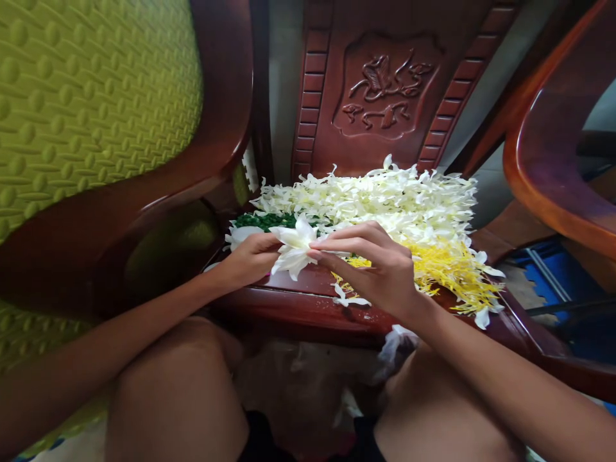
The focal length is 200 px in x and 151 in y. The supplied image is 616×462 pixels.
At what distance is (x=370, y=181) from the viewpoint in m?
0.534

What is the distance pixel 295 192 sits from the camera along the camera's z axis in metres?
0.563

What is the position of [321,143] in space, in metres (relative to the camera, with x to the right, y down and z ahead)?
(0.035, -0.318, 0.555)

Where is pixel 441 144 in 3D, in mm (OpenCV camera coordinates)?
(340, -292, 523)

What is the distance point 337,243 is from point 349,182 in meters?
0.422

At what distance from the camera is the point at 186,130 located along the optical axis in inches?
17.72

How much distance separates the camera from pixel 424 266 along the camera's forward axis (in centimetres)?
40.1

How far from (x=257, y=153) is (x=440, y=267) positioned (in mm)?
615

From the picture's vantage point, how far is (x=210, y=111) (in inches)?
18.26

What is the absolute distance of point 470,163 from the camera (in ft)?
1.885

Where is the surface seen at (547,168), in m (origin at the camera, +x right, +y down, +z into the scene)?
(0.476, -0.166, 0.414)

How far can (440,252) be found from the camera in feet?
1.379

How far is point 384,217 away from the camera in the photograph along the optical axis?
52.9 centimetres

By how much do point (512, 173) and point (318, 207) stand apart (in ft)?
1.409

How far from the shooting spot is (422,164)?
1.809 ft
